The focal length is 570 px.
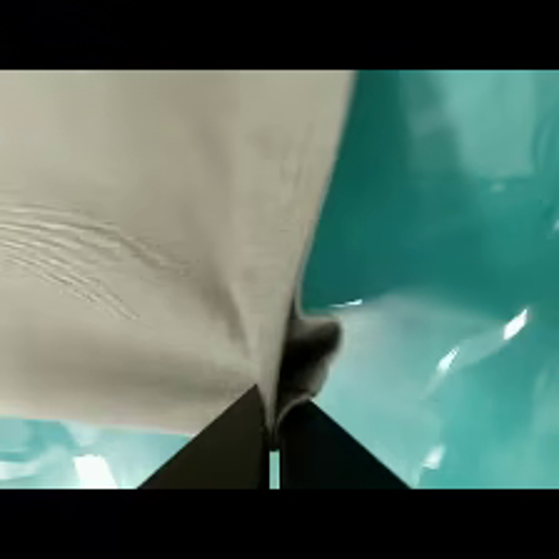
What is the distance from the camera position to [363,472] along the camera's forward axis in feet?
0.354

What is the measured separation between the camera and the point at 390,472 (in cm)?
10.9

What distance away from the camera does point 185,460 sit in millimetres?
115

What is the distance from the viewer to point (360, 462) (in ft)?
0.366

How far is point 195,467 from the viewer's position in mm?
111

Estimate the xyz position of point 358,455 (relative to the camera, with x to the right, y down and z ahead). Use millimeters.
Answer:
(23, 29, 115)

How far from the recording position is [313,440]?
12.3 cm

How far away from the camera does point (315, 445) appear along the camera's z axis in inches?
4.74

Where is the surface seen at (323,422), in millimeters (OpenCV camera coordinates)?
(19, 26, 133)

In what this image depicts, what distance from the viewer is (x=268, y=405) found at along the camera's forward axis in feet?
0.480

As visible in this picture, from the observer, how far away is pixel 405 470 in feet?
0.693
